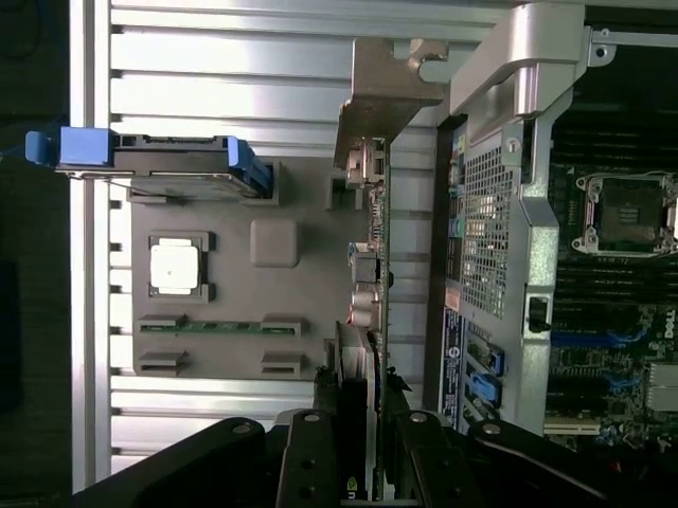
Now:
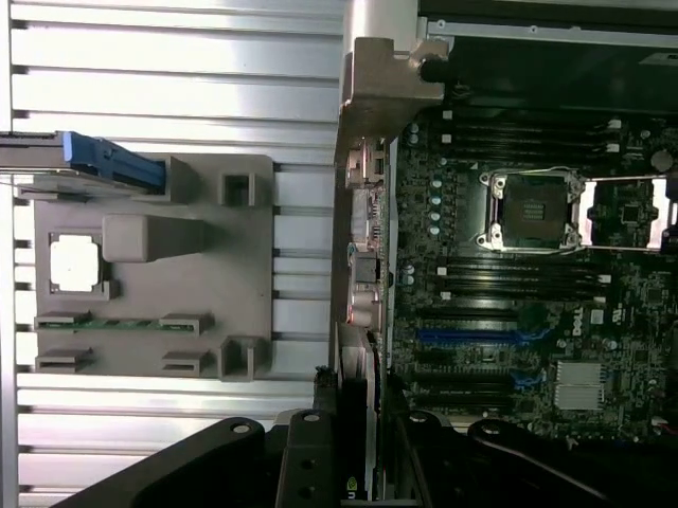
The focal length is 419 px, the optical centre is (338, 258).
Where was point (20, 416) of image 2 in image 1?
[113, 418]
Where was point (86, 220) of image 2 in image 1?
[184, 223]
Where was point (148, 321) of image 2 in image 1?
[246, 324]
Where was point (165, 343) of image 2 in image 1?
[263, 346]
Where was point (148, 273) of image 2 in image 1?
[245, 276]
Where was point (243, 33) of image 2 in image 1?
[340, 37]
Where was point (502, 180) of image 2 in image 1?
[599, 184]
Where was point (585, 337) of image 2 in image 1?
[676, 339]
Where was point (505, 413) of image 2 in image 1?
[597, 414]
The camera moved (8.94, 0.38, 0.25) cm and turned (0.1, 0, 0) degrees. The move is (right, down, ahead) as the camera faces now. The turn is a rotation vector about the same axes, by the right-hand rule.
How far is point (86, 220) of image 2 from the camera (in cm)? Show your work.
Same point in image 1: (184, 223)
Lens distortion: small
Corrected for the turn = (184, 223) rotated by (-0.1, 0, 0) degrees = (184, 224)
Parallax in x = 184 - 86 = 98 px
Pixels from centre = 184 - 338 = -154 px
Depth = (focal length × move right - pixels from centre × move ahead) / parallax = (419 × 8.94 - (-154) × 0.25) / 98 = (3745.86 - (-38.5)) / 98 = 3784.36 / 98 = 38.6 cm
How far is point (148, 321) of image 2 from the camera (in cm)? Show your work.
Same point in image 1: (246, 324)
Lens distortion: small
Corrected for the turn = (246, 324) rotated by (-0.1, 0, 0) degrees = (246, 325)
Parallax in x = 246 - 148 = 98 px
Pixels from centre = 246 - 338 = -92 px
Depth = (focal length × move right - pixels from centre × move ahead) / parallax = (419 × 8.94 - (-92) × 0.25) / 98 = (3745.86 - (-23)) / 98 = 3768.86 / 98 = 38.5 cm
